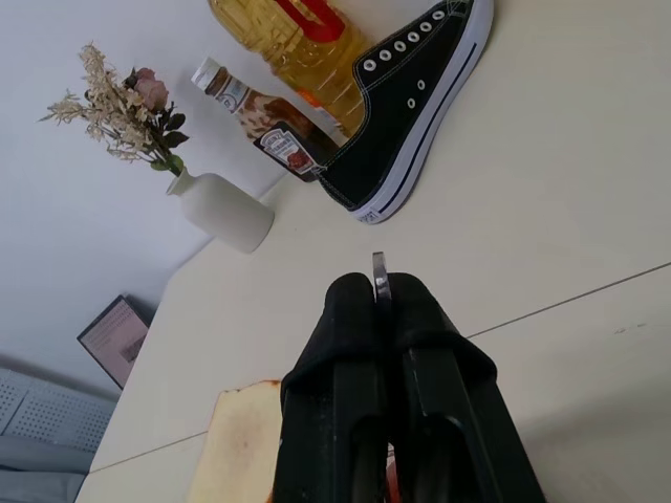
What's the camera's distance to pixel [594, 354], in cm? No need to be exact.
About 18cm.
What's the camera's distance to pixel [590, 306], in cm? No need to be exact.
About 20cm.
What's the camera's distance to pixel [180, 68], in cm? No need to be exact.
About 55cm.
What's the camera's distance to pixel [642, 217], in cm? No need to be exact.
About 20cm.
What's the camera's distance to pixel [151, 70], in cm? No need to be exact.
About 53cm.
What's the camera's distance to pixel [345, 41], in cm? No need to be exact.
About 43cm.
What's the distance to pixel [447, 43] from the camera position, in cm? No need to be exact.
37cm.
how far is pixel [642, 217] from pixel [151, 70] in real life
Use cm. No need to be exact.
Straight line: 55cm.
